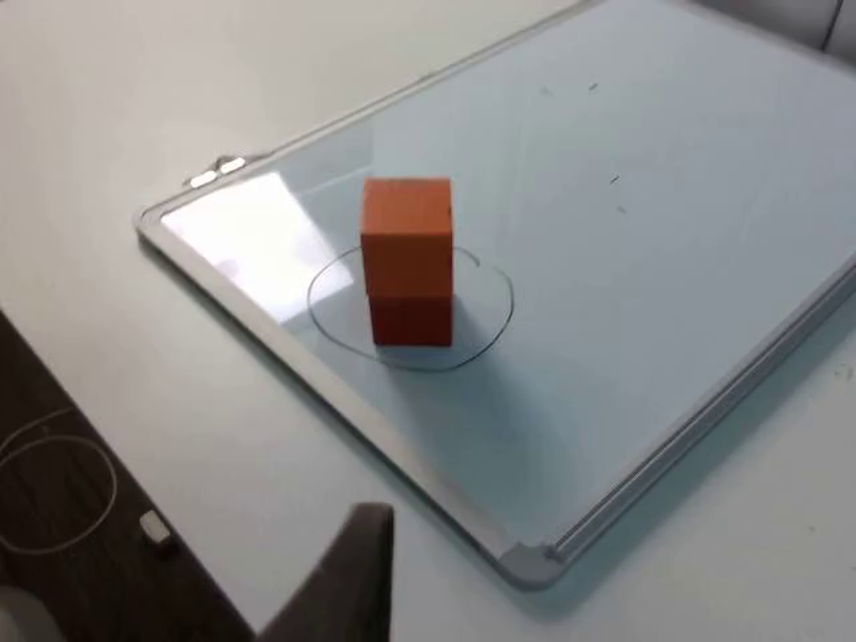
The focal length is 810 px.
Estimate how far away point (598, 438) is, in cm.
46.8
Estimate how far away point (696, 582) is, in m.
0.416
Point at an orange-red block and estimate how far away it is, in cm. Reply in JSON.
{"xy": [405, 237], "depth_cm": 43.7}
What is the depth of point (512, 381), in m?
0.495
